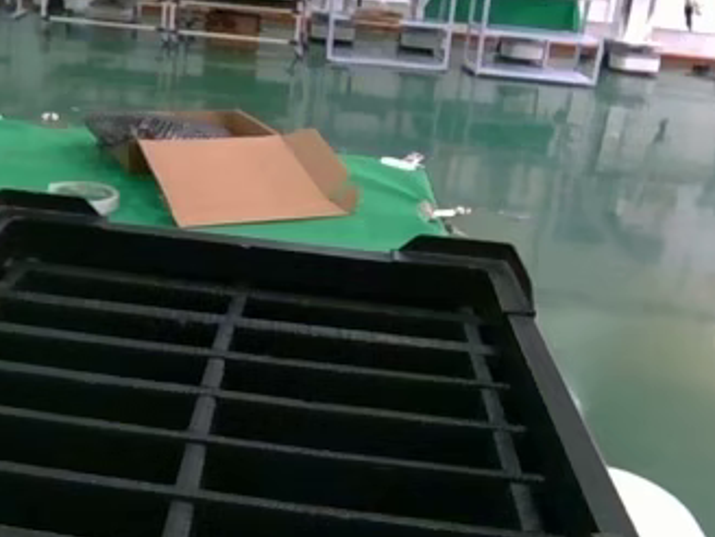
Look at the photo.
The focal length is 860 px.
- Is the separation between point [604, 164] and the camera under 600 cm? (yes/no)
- yes
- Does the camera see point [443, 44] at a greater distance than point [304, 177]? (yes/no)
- yes
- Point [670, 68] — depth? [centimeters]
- 655 cm
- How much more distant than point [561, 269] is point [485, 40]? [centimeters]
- 281 cm
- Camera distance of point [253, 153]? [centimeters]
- 107 cm
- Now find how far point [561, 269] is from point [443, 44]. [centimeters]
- 319 cm
